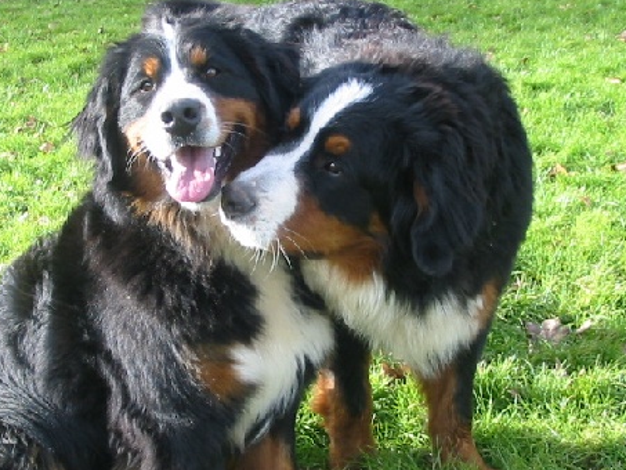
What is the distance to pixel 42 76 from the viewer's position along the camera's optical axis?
821cm

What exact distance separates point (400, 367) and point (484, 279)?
103 cm

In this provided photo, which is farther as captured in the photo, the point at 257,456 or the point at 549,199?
the point at 549,199

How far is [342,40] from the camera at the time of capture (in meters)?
3.36

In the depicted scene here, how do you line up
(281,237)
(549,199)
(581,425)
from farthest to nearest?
1. (549,199)
2. (581,425)
3. (281,237)

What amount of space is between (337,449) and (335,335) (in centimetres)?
56

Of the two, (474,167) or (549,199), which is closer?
(474,167)

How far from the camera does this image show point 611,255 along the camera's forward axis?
477 centimetres

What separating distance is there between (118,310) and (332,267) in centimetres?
73

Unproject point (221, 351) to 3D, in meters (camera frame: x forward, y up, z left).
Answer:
(2.66, -0.37, 0.29)

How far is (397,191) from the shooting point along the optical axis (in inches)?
109

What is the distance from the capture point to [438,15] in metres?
10.2

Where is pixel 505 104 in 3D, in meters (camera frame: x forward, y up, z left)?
(3.13, 0.47, -0.70)

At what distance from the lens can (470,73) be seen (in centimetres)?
302

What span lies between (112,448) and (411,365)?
1179mm

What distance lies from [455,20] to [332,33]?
22.6 ft

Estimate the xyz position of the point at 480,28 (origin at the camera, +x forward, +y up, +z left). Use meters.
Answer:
(9.48, 2.27, -1.83)

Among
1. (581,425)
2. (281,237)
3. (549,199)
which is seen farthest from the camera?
(549,199)

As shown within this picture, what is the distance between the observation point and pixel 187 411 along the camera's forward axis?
105 inches

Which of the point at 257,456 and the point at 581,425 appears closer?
the point at 257,456

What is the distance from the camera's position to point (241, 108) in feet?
9.25

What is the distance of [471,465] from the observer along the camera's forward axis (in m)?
3.21

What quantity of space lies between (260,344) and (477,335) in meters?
0.91
